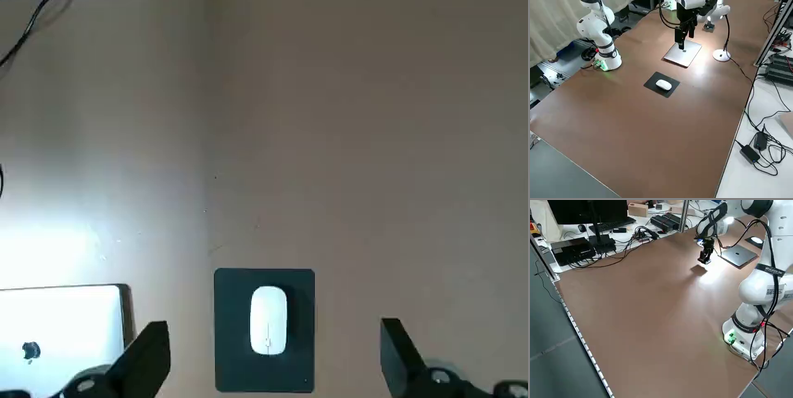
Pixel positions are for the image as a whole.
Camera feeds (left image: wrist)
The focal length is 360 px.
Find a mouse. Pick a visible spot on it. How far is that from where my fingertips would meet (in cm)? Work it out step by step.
Where the fingertips would meet: at (277, 321), depth ≈ 15.6 cm
Mouse: at (267, 319), depth ≈ 56.3 cm
Ahead = object depth − fingertip depth = 56.3 − 15.6 = 40.7 cm
Right of the fingertips ≈ -3.9 cm
Down from the fingertips ≈ 14.0 cm
Total distance = √(ahead² + right² + down²) = √(40.7² + (-3.9)² + 14.0²) = 43.2 cm
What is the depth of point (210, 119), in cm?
57.1
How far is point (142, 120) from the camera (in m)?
0.57
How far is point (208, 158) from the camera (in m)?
0.57
